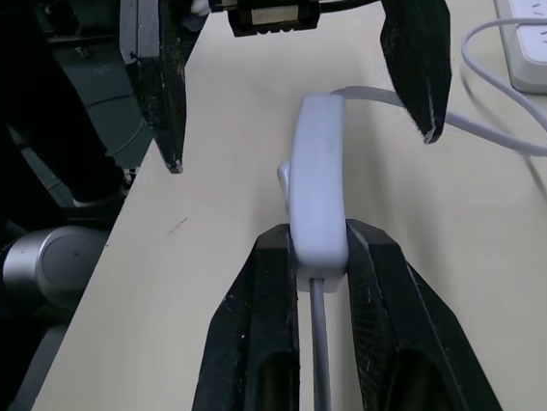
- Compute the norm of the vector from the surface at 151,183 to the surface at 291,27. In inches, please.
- About 6.0 in
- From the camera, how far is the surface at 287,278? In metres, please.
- About 0.072 m
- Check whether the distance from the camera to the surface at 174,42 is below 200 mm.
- Yes
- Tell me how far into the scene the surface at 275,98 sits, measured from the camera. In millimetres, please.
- About 295 mm
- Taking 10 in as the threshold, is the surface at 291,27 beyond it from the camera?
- No
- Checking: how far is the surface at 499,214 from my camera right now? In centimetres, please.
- About 21.7 cm
